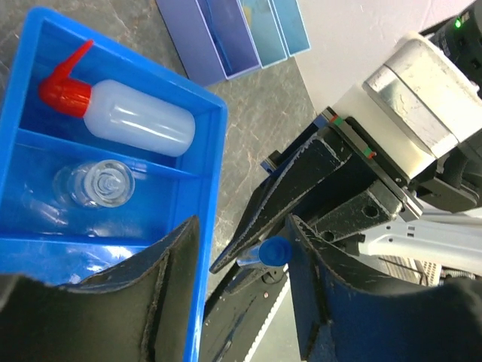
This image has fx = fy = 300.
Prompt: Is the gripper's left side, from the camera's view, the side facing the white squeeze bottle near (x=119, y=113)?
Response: Yes.

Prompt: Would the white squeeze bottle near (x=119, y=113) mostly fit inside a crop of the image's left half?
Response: Yes.

